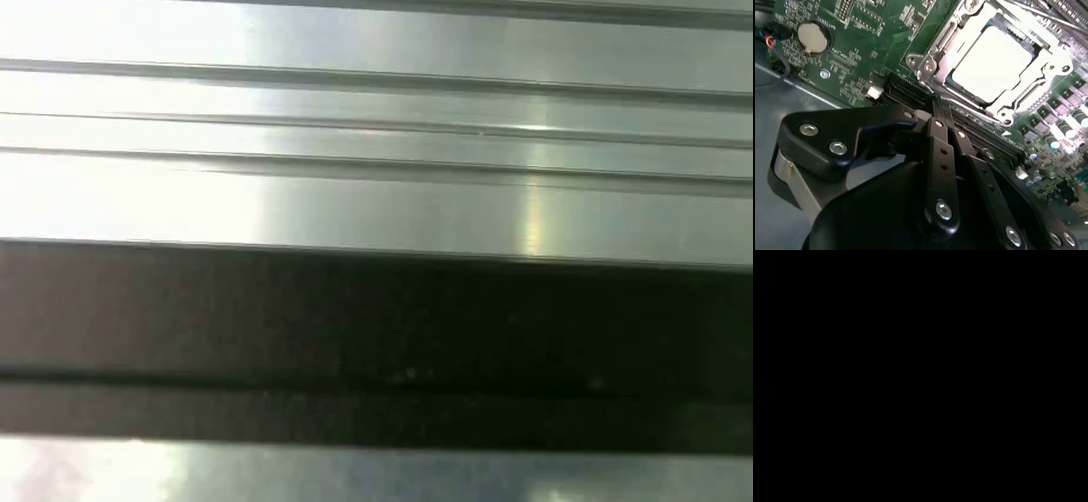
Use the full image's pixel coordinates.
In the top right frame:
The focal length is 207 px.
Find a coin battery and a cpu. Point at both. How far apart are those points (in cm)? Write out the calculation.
Coin battery: pixel (814, 37), depth ≈ 14.1 cm
Cpu: pixel (991, 57), depth ≈ 13.8 cm
Difference in the image plane ≈ 12.2 cm
Depth difference = 14.1 - 13.8 = 0.3 cm
Straight-line distance = √(difference in the image plane² + depth difference²) = √(12.2² + 0.3²) = 12.2 cm
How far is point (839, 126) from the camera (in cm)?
8.4
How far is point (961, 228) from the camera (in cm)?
7.0
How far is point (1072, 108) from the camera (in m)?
0.16
